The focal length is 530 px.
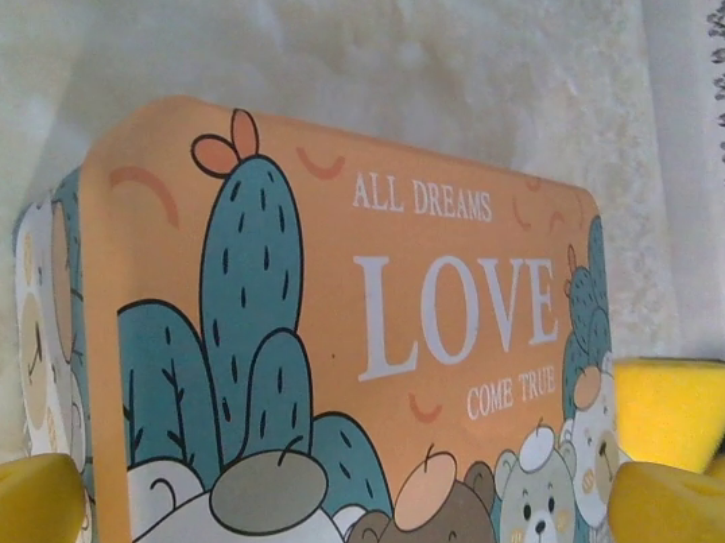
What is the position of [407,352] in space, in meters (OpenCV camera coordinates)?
(0.009, 0.017, 0.109)

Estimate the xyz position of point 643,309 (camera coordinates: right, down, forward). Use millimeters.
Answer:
(231, 31, 441)

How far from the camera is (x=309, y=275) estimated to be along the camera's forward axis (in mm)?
92

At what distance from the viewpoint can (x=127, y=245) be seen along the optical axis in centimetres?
7.2

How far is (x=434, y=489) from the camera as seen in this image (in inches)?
4.45

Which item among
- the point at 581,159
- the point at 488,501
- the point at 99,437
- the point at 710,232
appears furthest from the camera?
the point at 710,232

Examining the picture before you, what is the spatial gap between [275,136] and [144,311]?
3.7 cm

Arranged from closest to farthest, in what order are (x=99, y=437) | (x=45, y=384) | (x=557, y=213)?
(x=99, y=437), (x=45, y=384), (x=557, y=213)

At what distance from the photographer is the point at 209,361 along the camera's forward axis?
7.8 cm

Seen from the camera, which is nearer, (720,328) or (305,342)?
(305,342)

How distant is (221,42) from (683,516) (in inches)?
6.76

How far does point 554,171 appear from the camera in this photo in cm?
34.0

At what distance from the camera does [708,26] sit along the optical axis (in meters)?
0.52

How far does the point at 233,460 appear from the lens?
0.08 m

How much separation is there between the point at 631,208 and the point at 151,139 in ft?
1.44

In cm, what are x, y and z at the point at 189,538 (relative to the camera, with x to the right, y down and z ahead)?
(-2.5, 3.8, 7.3)

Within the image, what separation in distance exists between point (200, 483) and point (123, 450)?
1.2cm

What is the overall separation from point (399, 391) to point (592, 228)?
0.11 metres

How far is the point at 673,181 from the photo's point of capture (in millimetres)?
553

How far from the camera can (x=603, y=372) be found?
0.604 ft

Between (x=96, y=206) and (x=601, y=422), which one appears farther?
(x=601, y=422)

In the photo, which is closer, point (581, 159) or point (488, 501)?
point (488, 501)

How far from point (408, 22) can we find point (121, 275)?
21.3 cm
